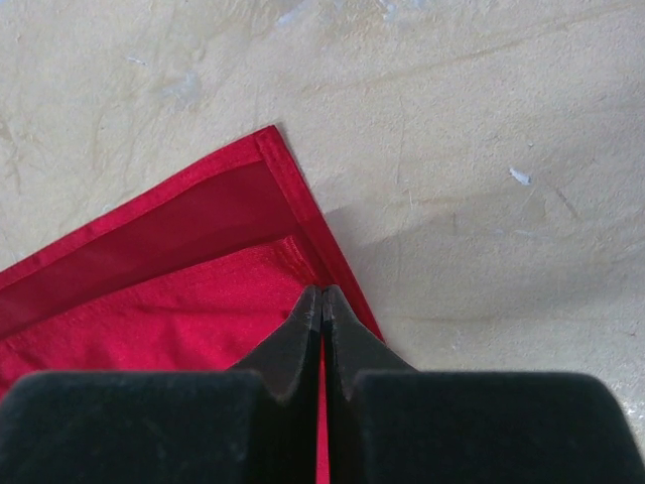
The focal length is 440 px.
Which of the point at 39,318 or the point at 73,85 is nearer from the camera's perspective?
the point at 73,85

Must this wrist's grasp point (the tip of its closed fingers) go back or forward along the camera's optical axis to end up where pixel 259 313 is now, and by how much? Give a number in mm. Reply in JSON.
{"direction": "forward", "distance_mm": 35}

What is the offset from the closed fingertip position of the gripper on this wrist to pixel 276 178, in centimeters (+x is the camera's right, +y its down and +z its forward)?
(-1.8, -4.2, 2.3)

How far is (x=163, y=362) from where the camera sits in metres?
0.200

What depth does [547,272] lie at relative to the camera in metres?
0.150

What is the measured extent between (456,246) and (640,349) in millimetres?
70

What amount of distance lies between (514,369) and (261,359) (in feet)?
0.365

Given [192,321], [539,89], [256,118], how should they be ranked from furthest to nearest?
[192,321] > [256,118] > [539,89]

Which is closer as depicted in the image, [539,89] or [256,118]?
[539,89]

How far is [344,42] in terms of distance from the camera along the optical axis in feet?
0.525

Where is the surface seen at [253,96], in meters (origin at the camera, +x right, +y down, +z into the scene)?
(-0.027, -0.057, 0.172)

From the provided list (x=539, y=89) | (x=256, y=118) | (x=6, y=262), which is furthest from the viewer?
(x=6, y=262)

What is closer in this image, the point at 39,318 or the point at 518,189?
the point at 518,189

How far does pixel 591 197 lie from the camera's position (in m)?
0.144

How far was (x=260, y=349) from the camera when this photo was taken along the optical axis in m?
0.090

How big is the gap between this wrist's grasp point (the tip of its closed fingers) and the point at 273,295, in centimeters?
3.7

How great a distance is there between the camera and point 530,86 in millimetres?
145

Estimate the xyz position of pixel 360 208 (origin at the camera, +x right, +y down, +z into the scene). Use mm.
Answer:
(14, -13, 165)

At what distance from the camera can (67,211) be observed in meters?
0.202

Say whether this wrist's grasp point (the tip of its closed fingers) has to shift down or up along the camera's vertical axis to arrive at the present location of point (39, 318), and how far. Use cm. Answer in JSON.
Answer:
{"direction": "down", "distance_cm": 2.0}

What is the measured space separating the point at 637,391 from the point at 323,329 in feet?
0.392

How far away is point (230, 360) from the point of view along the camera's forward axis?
19.0 centimetres

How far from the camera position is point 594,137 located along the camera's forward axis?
0.142 metres

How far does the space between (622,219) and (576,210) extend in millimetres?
14

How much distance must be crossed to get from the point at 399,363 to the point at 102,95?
0.578ft

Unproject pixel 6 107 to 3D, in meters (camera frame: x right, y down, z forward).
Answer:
(-0.147, -0.063, 0.204)

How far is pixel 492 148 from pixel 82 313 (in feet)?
0.640
